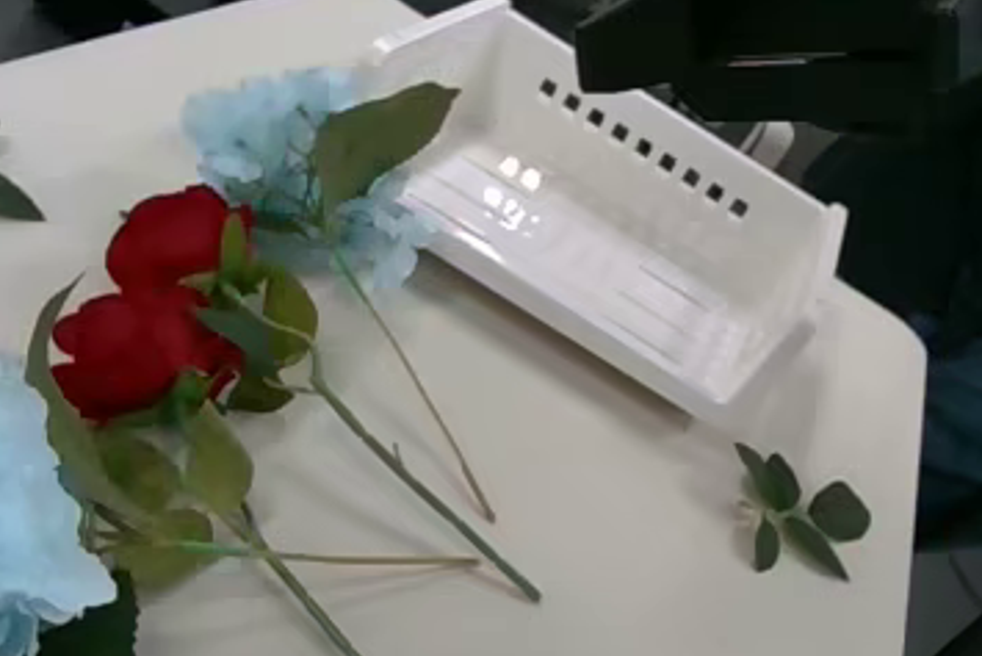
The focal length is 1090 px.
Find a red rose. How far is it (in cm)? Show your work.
Location: (131, 350)
Edges: (131, 295), (157, 403)
Apparent span = √((157 - 131)² + (403 - 295)²) = 111 px
Real span ≈ 5.6 cm
Depth = focal length · real span / apparent span = 1090 · 5.6 / 111 = 55.0 cm
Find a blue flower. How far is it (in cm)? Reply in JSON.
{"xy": [6, 546], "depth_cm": 36.8}
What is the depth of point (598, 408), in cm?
76.1
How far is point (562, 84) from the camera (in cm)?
95.6
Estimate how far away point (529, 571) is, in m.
0.608
